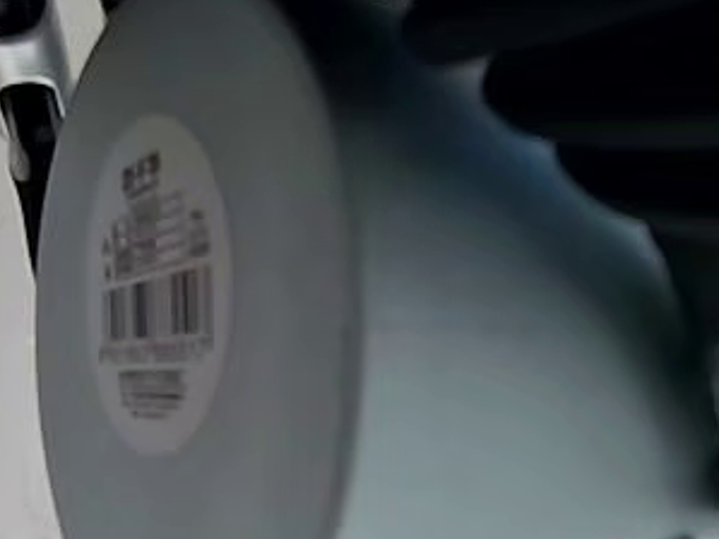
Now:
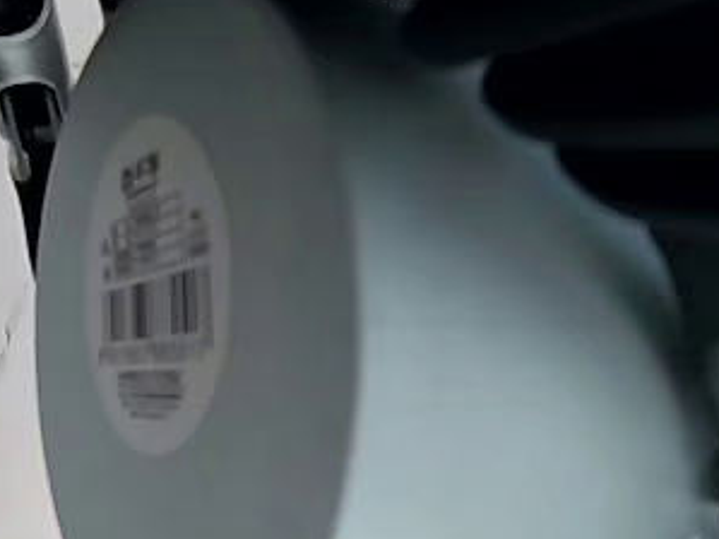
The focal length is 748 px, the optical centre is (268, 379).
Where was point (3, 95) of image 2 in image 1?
on the gripper
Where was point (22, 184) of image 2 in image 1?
on the gripper
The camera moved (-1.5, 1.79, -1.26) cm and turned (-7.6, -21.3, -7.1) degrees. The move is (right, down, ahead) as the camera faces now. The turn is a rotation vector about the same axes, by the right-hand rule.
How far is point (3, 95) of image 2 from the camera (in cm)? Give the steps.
In image 1: it moves with the camera, so can't triangulate
Depth ≈ 11.5 cm
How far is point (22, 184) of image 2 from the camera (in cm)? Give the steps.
In image 1: it moves with the camera, so can't triangulate
Depth ≈ 13.1 cm
